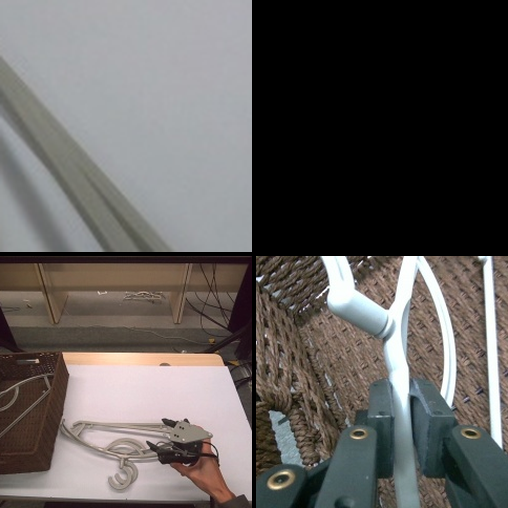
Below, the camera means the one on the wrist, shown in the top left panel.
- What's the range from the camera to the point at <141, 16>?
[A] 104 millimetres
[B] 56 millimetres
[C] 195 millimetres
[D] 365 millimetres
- [D] 365 millimetres
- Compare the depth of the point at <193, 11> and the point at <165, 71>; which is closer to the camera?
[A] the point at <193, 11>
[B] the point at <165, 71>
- [B] the point at <165, 71>
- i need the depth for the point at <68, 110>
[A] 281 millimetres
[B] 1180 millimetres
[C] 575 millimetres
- [A] 281 millimetres
